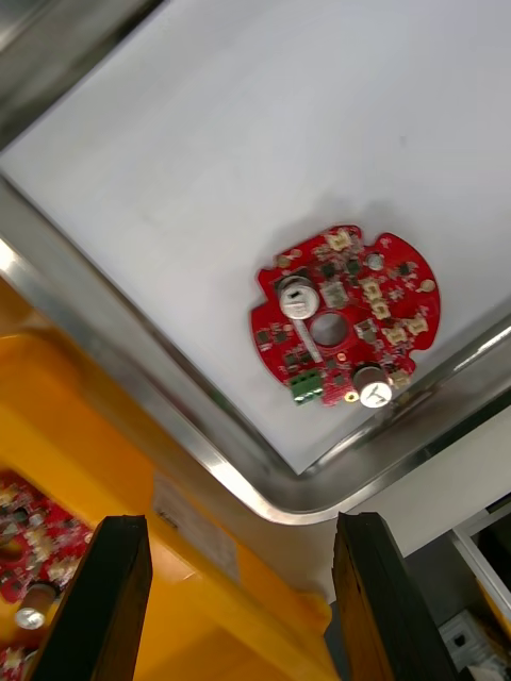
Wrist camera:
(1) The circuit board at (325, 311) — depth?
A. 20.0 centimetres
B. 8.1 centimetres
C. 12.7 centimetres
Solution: A.
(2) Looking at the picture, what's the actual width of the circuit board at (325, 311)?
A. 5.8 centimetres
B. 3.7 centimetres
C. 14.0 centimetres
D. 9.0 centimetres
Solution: D.
